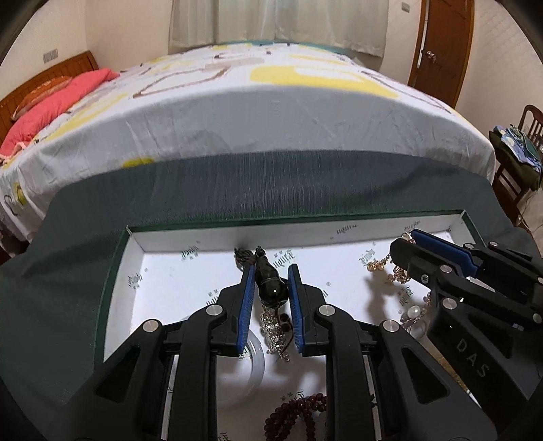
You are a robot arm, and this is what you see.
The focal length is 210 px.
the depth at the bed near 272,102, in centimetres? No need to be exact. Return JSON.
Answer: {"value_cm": 26}
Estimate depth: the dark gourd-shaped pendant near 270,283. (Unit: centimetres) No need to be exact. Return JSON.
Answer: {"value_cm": 11}
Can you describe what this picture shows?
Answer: Black gripper parts reach over an open white-lined box holding small dark and metallic trinkets, with a bed covered in a patterned white sheet behind it.
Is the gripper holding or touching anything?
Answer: Nothing it is clearly gripping
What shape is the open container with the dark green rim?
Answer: It looks like a rectangular box with straight sides.
